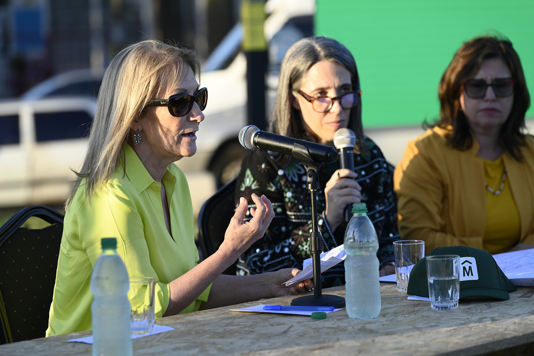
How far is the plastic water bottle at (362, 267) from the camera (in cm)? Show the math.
Endpoints: (359, 203), (363, 318)
Physical span ≈ 22.5 cm
Span in pixels = √((363 − 359)² + (318 − 203)²) = 115 px
Focal length ≈ 1930 px
Depth = focal length × physical span / span in pixels = 1930 × 22.5 / 115 = 377.6 cm
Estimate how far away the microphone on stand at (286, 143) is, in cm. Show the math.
Endpoints: (239, 134), (336, 158)
Physical span ≈ 20.2 cm
Span in pixels = √((336 − 239)² + (158 − 134)²) = 100 px
Depth = focal length × physical span / span in pixels = 1930 × 20.2 / 100 = 389.9 cm
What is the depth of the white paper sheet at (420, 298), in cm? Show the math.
Endpoints: (407, 298), (429, 299)
Physical span ≈ 4.5 cm
Span in pixels = √((429 − 407)² + (299 − 298)²) = 22 px
Depth = focal length × physical span / span in pixels = 1930 × 4.5 / 22 = 394.8 cm
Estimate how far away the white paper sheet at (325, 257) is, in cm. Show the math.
Endpoints: (303, 267), (344, 251)
Physical span ≈ 9.0 cm
Span in pixels = √((344 − 303)² + (267 − 251)²) = 44 px
Depth = focal length × physical span / span in pixels = 1930 × 9.0 / 44 = 394.8 cm
